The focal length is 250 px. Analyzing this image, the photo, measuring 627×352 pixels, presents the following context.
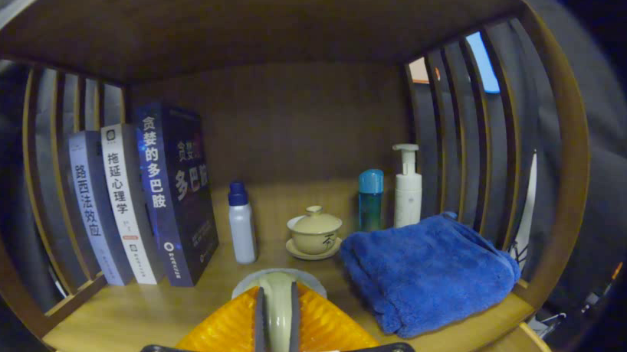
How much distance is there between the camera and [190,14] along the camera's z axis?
20.0 cm

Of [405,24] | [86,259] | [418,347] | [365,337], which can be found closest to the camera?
[365,337]

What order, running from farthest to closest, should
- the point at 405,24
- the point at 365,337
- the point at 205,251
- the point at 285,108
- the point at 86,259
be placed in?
the point at 285,108, the point at 205,251, the point at 405,24, the point at 86,259, the point at 365,337

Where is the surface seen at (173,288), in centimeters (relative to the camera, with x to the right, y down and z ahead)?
(-18.2, 17.0, 26.4)

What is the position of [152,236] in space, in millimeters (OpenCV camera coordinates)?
(-217, 92, 283)

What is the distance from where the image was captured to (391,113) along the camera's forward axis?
0.457 m

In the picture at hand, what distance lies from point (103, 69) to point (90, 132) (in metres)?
0.143

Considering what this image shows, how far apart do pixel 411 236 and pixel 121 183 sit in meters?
0.374

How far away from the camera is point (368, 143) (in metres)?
0.457

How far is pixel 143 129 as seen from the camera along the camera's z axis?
0.247 m

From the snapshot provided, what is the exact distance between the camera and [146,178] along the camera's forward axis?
0.820ft

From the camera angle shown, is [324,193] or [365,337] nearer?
[365,337]

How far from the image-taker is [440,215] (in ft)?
1.109

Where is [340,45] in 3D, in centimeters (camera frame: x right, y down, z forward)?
(5.2, -24.7, 36.2)

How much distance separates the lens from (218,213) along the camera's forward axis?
426mm

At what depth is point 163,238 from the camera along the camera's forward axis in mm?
259

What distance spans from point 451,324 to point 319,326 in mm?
188

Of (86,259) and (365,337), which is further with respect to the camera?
(86,259)

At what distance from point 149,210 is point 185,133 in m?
0.143

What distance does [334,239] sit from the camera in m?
0.352

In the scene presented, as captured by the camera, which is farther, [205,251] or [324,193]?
[324,193]

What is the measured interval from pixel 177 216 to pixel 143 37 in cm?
27.6

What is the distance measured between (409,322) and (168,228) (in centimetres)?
28.4
